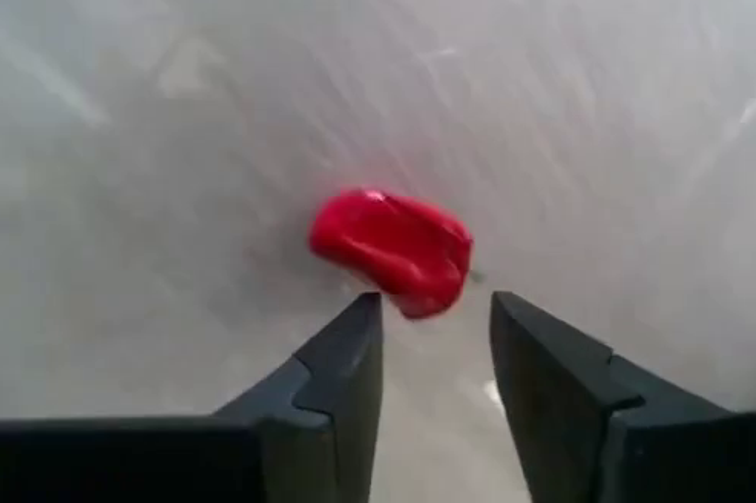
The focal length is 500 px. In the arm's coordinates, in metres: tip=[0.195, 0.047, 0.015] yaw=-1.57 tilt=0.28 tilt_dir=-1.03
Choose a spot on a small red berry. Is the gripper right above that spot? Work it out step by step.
Small red berry: pixel (393, 250)
Spot straight below the gripper: (440, 303)
Offset right in the image ≈ -0.011 m
Offset up in the image ≈ 0.012 m
Image right, in the arm's axes = (cos(yaw), sin(yaw)) = (cos(-1.57), sin(-1.57)) = (0.001, -1.000)
Image up, in the arm's axes = (-sin(yaw), cos(yaw)) = (1.000, 0.001)
Move = offset right × image right + offset up × image up = -0.011 × (0.001, -1.000) + 0.012 × (1.000, 0.001) = (0.012, 0.011) m
New position = tip + move = (0.195, 0.047) + (0.012, 0.011) = (0.207, 0.058) m
Length of the move = √(0.012² + 0.011²) = 0.016 m
Lined up (within 0.02 m)? 0.016 < 0.02, so yes
